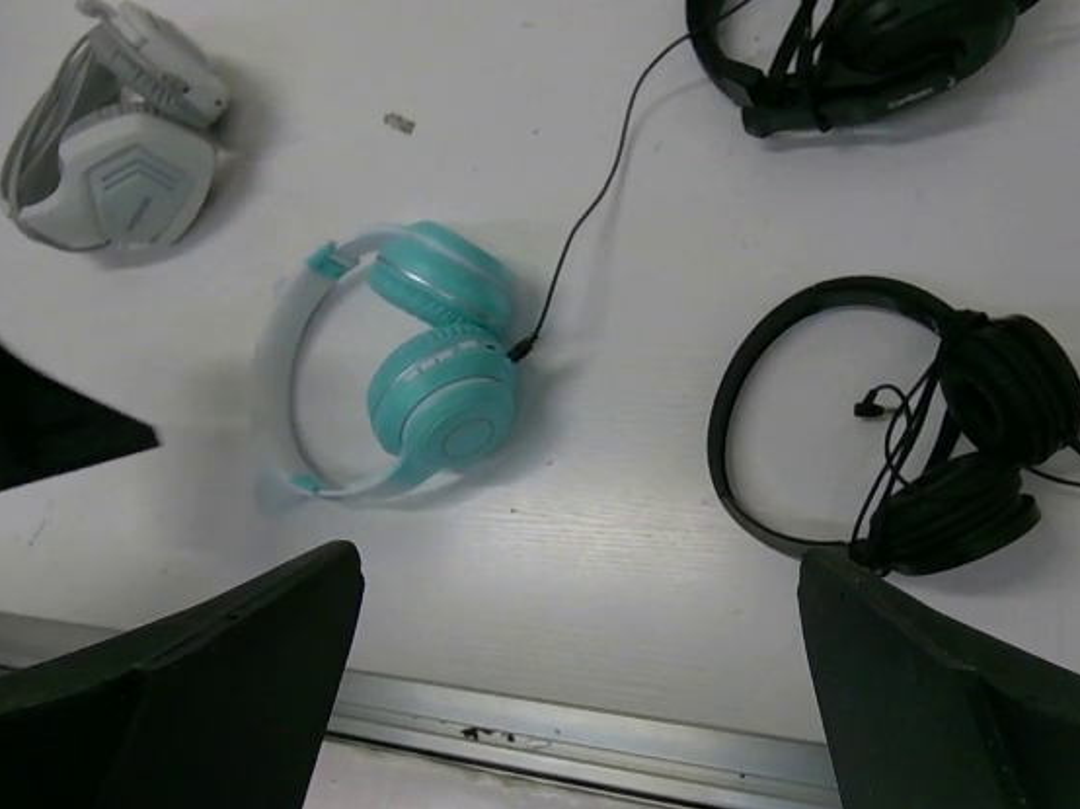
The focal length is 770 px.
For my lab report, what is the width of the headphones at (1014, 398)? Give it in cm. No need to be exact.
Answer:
approximately 17 centimetres
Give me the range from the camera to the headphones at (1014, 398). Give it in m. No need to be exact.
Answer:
approximately 0.33 metres
